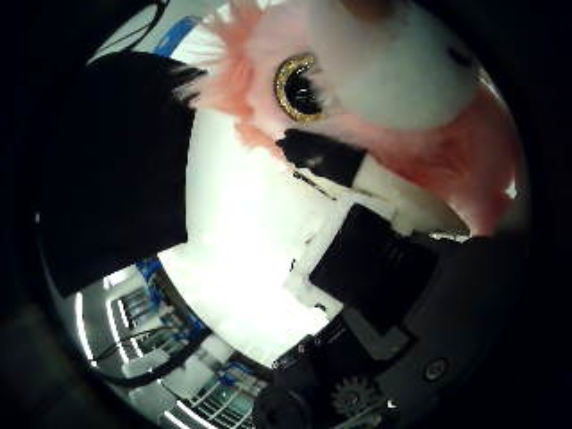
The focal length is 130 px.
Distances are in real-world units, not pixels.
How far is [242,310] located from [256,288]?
0.075 metres

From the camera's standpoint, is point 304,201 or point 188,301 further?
point 188,301

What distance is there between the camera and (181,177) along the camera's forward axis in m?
0.155

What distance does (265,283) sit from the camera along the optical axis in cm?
13.4

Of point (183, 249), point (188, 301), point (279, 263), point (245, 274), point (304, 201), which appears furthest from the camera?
point (188, 301)

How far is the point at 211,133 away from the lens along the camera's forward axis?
0.125 metres

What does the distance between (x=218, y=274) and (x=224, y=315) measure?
0.402ft

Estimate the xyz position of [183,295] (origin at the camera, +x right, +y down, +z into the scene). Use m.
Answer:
(-0.323, 0.273, 0.318)

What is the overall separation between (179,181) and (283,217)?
15.8 centimetres

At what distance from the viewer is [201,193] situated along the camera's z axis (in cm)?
15.1

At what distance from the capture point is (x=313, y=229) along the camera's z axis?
0.325 ft

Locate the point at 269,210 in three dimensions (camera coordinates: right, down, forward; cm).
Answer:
(-1.3, -0.1, 11.3)

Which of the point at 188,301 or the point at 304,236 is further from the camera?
the point at 188,301

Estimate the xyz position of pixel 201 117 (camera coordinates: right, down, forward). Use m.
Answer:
(-0.104, -0.118, 0.129)

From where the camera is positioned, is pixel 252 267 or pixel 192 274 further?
pixel 192 274

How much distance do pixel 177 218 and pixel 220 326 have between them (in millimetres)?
280

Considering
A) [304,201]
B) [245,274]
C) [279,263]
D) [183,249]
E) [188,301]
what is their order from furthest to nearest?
[188,301]
[183,249]
[245,274]
[279,263]
[304,201]

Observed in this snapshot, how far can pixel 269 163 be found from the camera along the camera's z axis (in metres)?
0.104

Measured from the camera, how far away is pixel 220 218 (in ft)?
0.469

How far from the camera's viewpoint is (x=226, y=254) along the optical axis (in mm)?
153

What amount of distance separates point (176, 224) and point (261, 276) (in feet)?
0.500

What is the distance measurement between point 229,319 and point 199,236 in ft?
0.576

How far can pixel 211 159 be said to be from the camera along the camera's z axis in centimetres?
13.2
